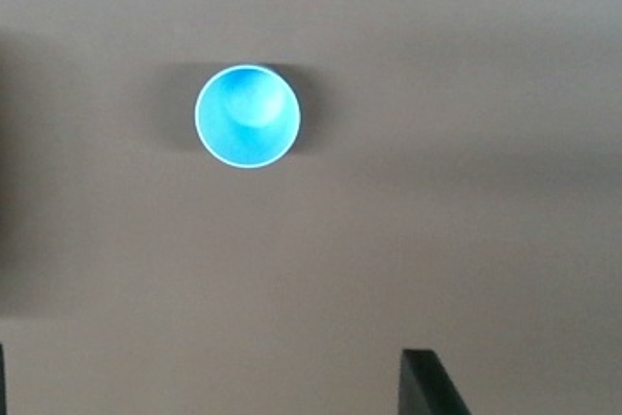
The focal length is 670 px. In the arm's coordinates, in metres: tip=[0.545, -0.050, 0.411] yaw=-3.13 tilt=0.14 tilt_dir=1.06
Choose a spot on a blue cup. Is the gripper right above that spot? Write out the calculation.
Blue cup: at (246, 108)
Going straight down, the gripper lands at: (267, 104)
Gap right in the image ≈ -0.018 m
Gap up in the image ≈ -0.004 m
Image right, in the arm's axes = (cos(yaw), sin(yaw)) = (cos(-3.13), sin(-3.13)) = (-1.000, -0.012)
Image up, in the arm's axes = (-sin(yaw), cos(yaw)) = (0.012, -1.000)
Move = gap right × image right + gap up × image up = -0.018 × (-1.000, -0.012) + (-0.004) × (0.012, -1.000) = (0.018, 0.004) m
New position = tip + move = (0.545, -0.050) + (0.018, 0.004) = (0.563, -0.046) m
Length of the move = √(0.018² + 0.004²) = 0.018 m
Lined up (within 0.02 m)? 0.018 < 0.02, so yes
